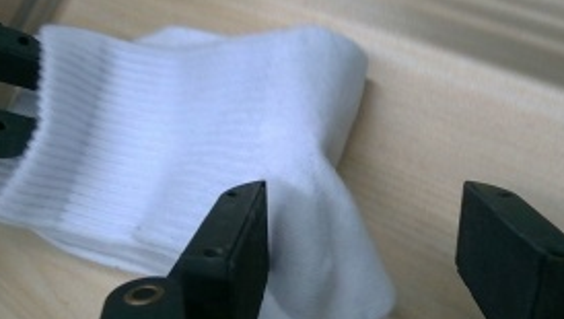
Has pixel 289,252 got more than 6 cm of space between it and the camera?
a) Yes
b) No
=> a
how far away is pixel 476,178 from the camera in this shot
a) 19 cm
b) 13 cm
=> b
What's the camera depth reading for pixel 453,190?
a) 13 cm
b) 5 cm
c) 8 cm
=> a
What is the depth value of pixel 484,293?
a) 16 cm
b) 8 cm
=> b
